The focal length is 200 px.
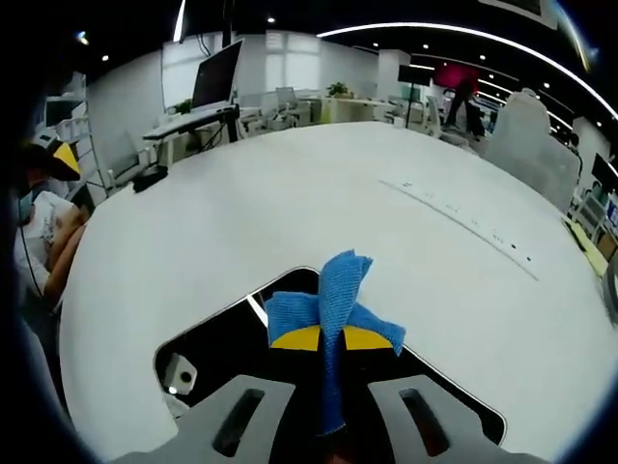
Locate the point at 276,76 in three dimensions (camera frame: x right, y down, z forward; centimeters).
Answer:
(-101.5, -361.4, 345.8)

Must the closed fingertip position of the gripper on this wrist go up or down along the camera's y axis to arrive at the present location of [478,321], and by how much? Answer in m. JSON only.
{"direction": "down", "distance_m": 0.018}

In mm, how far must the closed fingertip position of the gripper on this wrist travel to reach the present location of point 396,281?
67

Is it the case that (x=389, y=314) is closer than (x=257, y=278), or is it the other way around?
(x=389, y=314)

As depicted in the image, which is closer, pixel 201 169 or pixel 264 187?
pixel 264 187

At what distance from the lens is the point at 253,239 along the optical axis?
0.667 feet

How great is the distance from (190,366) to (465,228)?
0.326 m

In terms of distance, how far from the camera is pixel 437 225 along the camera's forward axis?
225 millimetres

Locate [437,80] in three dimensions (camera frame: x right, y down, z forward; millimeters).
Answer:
(1522, -2046, 1735)

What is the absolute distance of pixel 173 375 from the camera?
87 mm

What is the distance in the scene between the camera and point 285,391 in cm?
5.0

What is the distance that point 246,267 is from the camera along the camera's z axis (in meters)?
0.174

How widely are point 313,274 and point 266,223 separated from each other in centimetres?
9.3

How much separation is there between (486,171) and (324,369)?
662 mm

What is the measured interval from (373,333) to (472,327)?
0.356 ft

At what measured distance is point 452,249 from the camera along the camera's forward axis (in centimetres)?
19.3

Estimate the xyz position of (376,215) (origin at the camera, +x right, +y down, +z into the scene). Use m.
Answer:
(0.066, -0.026, 0.239)

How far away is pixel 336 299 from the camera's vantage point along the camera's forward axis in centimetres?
11.6

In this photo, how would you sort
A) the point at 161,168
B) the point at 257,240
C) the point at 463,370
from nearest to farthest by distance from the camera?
the point at 463,370
the point at 257,240
the point at 161,168

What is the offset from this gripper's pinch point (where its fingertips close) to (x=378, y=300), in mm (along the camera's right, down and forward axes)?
(33, -5, 23)

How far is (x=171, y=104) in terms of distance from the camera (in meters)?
2.608

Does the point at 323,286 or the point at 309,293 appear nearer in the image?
the point at 323,286

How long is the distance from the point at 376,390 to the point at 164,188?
0.447 metres

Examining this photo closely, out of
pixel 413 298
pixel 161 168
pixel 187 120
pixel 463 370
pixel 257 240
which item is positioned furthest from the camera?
pixel 187 120

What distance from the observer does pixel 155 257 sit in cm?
17.7

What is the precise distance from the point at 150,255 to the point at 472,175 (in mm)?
645

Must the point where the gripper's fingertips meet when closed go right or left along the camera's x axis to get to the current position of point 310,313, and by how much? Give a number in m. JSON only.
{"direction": "left", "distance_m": 0.018}
